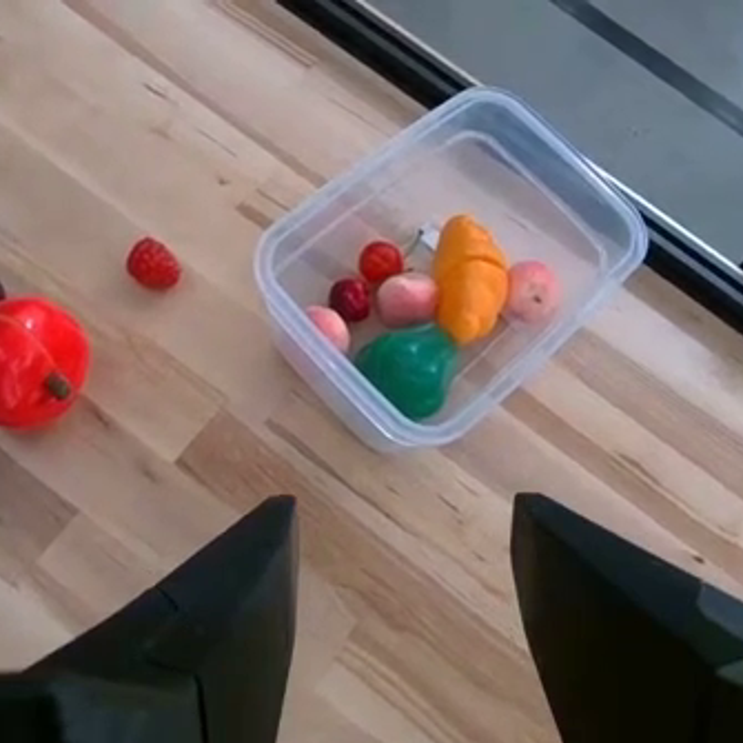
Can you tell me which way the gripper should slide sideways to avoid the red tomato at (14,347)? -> right
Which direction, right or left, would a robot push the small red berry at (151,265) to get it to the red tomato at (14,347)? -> left
